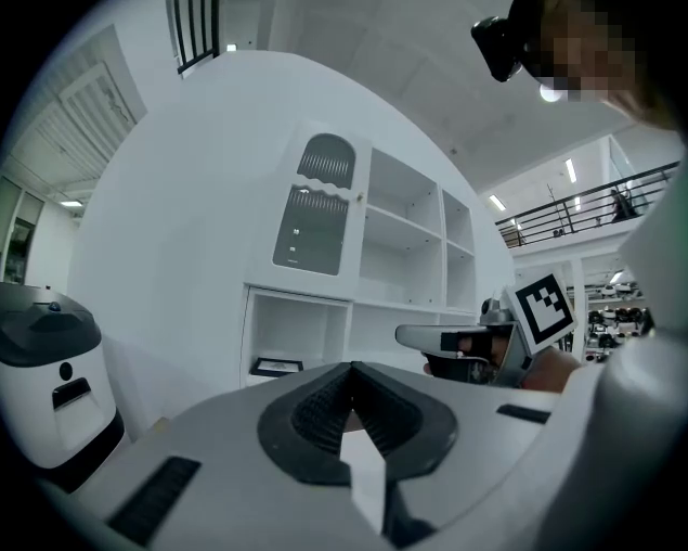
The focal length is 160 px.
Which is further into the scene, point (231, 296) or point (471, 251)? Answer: point (471, 251)
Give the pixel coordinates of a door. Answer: (314, 217)
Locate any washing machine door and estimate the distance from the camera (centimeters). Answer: I can't find the washing machine door in this picture.
